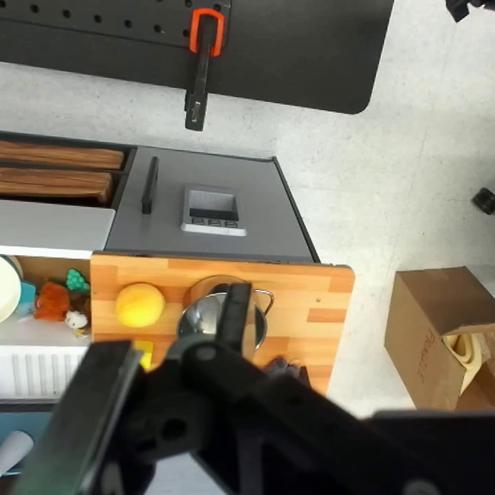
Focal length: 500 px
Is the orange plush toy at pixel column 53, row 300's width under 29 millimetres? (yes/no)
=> no
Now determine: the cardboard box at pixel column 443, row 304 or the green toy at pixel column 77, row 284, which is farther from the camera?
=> cardboard box
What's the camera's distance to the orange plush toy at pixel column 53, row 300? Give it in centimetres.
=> 77.4
